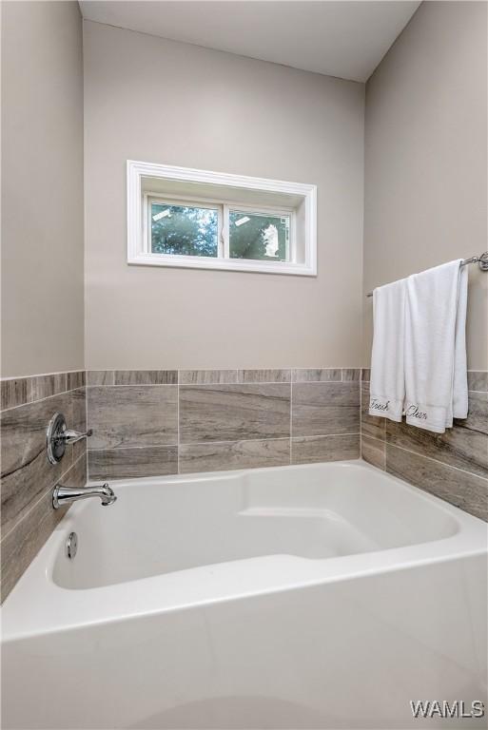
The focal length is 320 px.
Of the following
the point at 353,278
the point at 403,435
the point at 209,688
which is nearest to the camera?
the point at 209,688

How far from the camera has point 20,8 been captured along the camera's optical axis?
2.96ft

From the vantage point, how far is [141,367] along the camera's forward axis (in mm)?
1635

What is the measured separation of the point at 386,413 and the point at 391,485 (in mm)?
351

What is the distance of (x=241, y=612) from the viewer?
79 cm

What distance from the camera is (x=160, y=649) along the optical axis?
740mm

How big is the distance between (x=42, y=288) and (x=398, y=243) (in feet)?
5.30

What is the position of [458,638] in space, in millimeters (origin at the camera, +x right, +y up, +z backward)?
(633, -806, -947)

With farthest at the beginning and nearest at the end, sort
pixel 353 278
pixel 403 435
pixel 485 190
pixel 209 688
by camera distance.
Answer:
pixel 353 278, pixel 403 435, pixel 485 190, pixel 209 688

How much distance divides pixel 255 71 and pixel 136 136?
0.77 meters

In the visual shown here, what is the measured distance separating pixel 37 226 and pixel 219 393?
1054 millimetres

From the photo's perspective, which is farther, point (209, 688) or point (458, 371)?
point (458, 371)

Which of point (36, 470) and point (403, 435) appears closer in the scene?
point (36, 470)

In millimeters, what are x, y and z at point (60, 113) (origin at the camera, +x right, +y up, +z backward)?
(-701, 960, -1227)

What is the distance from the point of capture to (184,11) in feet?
4.95

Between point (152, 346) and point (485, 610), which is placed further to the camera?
point (152, 346)

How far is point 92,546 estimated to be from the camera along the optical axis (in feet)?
4.45

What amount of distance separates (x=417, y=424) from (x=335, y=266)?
40.1 inches

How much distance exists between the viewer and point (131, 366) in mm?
1625

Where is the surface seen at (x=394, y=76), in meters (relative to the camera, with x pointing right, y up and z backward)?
(0.78, 1.50, -1.67)

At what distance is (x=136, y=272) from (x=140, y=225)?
0.24 m

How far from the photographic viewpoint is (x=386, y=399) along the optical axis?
5.13 ft

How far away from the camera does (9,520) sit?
821 millimetres
